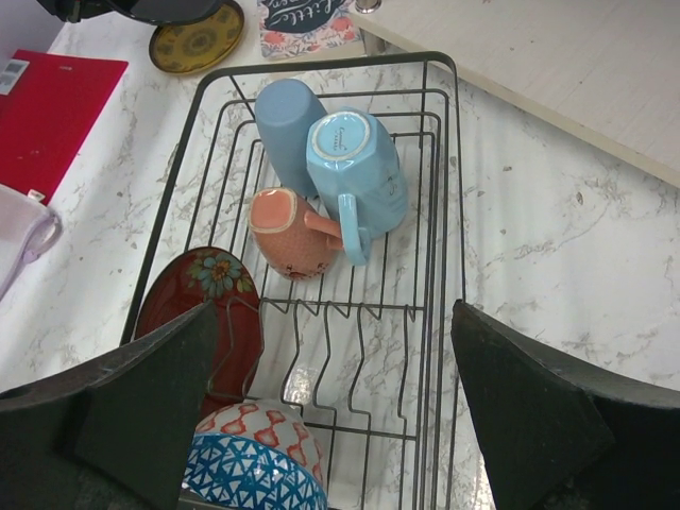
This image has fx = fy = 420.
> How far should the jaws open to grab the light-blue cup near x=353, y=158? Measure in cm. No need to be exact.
7 cm
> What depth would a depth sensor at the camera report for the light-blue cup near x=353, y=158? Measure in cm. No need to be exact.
32 cm
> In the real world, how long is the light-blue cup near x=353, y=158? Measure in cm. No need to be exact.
12 cm
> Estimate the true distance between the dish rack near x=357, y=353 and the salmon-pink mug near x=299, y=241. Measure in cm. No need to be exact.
12 cm
